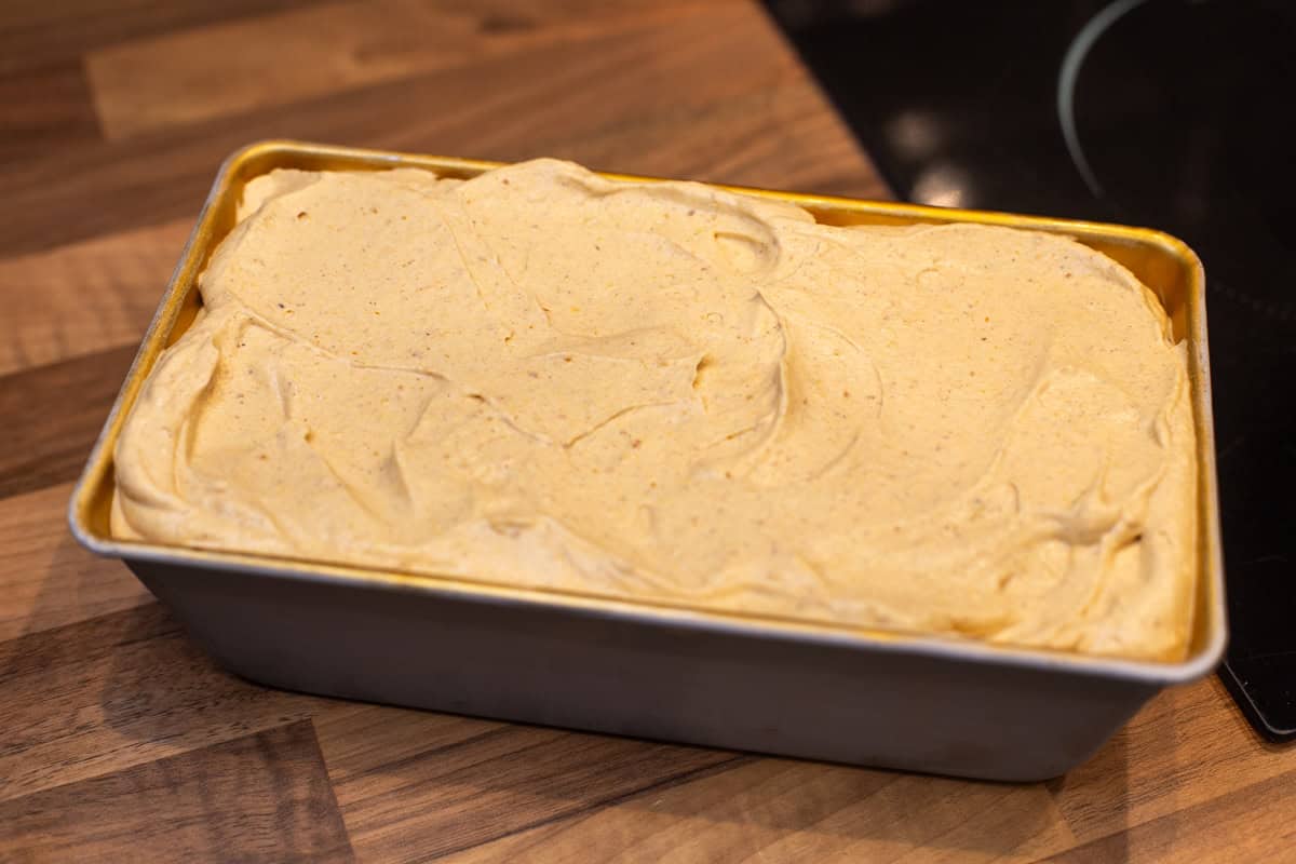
Lengthwise, the metal loaf pan @ column 660, row 638 comes in at around 9.2 inches.
The metal loaf pan @ column 660, row 638 is roughly 4.4 inches across.
